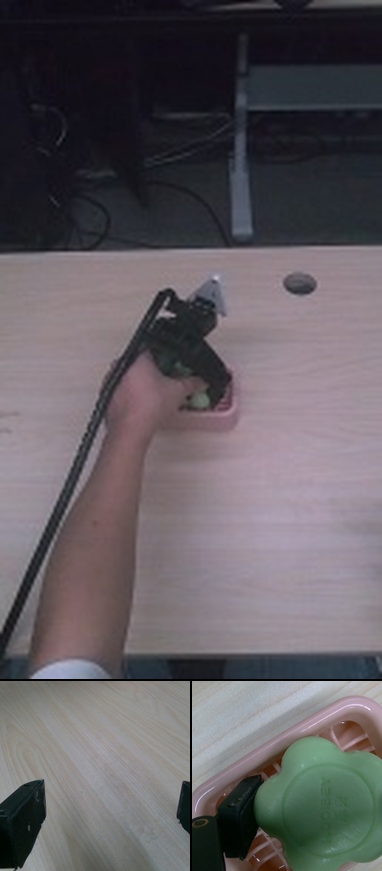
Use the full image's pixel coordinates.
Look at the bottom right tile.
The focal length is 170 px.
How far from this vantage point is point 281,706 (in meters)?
0.117

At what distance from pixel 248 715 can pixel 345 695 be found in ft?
0.221

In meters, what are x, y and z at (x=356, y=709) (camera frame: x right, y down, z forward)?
(0.038, -0.036, 0.091)

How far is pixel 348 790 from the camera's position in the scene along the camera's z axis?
6.8 centimetres

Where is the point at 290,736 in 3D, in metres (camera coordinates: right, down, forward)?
(0.002, -0.021, 0.091)

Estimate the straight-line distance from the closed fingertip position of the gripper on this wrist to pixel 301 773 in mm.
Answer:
47

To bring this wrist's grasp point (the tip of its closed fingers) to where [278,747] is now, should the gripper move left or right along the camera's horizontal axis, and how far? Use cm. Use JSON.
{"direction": "left", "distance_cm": 2.5}

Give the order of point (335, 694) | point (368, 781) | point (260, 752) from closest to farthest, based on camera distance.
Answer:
point (368, 781) → point (260, 752) → point (335, 694)

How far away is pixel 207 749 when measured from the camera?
0.400 ft

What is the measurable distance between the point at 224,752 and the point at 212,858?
83mm

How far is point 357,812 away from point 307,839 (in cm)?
2.4

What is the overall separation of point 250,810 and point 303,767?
3.1 centimetres

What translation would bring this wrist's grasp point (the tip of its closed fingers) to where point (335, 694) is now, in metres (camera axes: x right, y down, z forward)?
(0.013, -0.063, 0.003)

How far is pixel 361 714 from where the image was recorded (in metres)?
0.093

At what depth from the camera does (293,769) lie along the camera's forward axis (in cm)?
7.0

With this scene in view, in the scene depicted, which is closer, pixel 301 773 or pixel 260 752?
pixel 301 773

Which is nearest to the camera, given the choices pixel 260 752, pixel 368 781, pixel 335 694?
pixel 368 781

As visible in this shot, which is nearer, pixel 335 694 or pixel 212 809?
pixel 212 809

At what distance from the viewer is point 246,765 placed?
93 millimetres

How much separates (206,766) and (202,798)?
1.34 inches

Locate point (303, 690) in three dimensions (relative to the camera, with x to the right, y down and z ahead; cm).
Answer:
(1.1, -5.8, 11.5)

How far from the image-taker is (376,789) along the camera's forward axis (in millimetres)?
68

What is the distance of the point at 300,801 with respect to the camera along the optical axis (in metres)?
0.070

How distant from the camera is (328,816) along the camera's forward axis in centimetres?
7.0

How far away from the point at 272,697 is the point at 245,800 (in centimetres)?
7.6

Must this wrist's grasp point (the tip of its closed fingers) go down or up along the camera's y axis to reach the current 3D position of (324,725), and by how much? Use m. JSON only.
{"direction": "up", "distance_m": 0.036}

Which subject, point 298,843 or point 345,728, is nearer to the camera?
point 298,843
